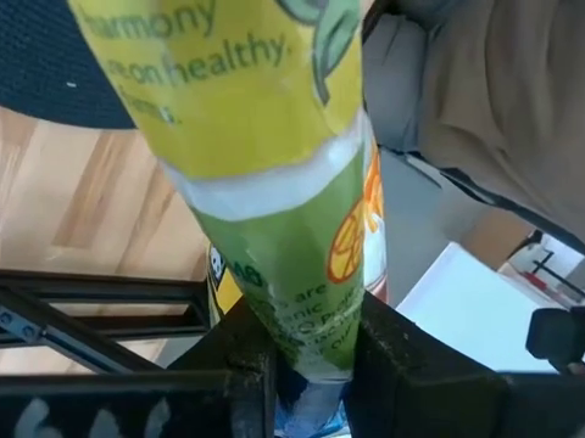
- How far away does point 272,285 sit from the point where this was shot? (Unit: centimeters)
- Roughly 6.1 centimeters.
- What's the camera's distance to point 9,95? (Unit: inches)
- Roughly 9.7 inches.
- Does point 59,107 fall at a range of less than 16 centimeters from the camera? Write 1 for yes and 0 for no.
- 0
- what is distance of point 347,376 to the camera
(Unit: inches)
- Roughly 3.2 inches.
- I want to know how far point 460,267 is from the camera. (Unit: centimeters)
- Roughly 333.8 centimeters.
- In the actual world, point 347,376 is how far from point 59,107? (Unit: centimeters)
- Roughly 28.0 centimeters.
